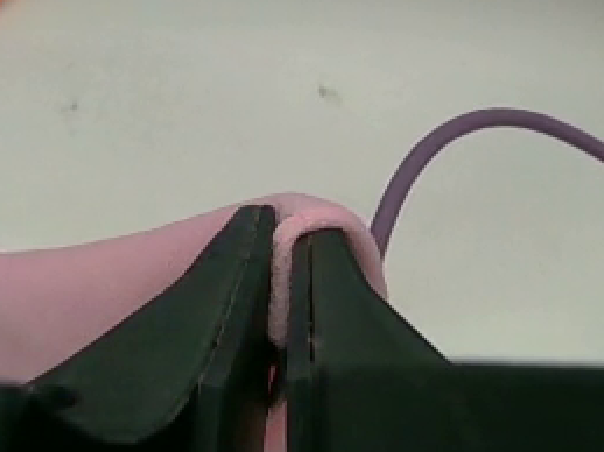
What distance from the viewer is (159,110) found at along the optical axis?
2.116ft

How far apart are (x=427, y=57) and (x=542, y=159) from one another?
126 mm

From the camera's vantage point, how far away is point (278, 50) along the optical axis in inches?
27.82

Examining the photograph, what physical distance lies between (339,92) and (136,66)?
0.513ft

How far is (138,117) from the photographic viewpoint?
637mm

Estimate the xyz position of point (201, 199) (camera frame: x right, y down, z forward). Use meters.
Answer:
(-0.067, -0.019, 0.614)

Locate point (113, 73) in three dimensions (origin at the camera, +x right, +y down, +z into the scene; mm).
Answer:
(-136, -111, 651)

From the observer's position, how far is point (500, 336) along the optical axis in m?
0.618

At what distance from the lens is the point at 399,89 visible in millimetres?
722

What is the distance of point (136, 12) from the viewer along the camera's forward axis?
2.249ft

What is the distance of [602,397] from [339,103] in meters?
0.669

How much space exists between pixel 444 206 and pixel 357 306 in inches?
22.91

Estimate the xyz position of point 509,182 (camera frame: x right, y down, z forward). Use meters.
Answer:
(0.161, -0.034, 0.705)

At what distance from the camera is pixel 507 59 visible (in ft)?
2.551

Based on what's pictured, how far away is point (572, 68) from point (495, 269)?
24.2 centimetres

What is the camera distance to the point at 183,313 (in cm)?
10.1

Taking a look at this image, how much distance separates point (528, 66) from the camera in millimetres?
779
